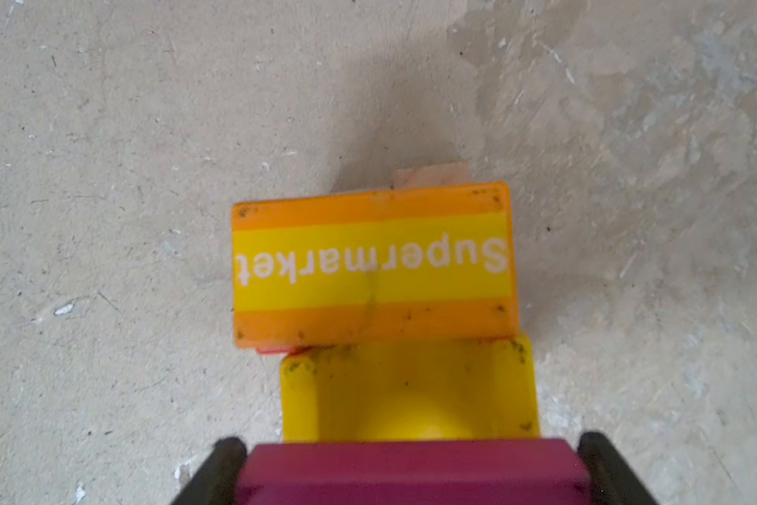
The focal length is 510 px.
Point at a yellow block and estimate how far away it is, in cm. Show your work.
Pixel: (451, 387)
Endpoints: (282, 398), (534, 386)
Size in pixels = √((534 − 282)² + (398 − 386)²) = 252 px
Physical size ≈ 5.7 cm
Depth = focal length × physical size ÷ size in pixels = 510 × 5.7 ÷ 252 = 11.5 cm
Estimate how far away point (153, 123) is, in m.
0.19
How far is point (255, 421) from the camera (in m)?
0.17
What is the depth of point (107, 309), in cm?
18.2
